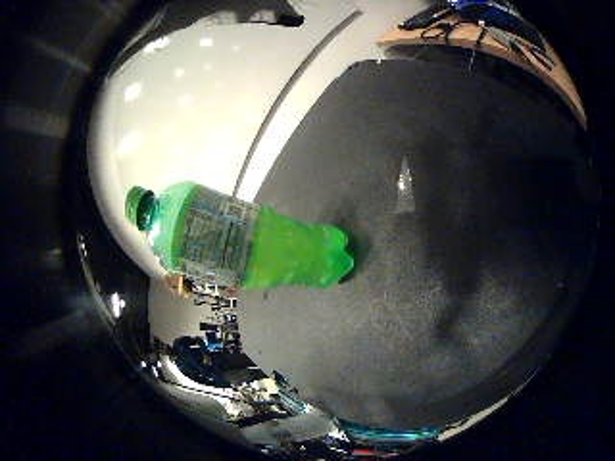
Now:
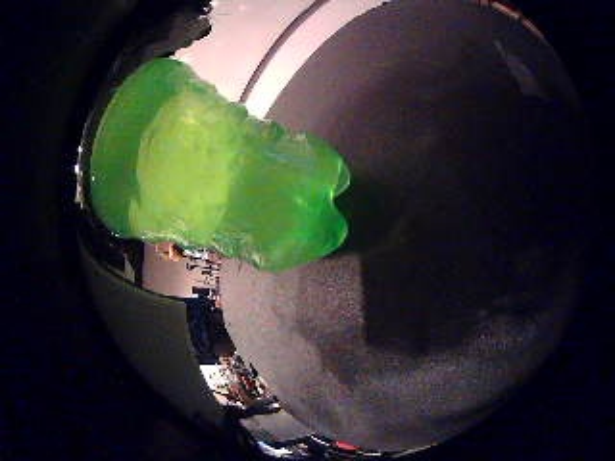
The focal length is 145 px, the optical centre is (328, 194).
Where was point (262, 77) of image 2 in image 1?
[265, 138]
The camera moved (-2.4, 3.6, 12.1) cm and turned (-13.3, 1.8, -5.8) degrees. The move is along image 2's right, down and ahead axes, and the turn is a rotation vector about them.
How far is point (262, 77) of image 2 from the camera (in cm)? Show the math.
In image 1: (265, 138)
Lens distortion: too large to triangulate
Depth by eye ≈ 52.6 cm
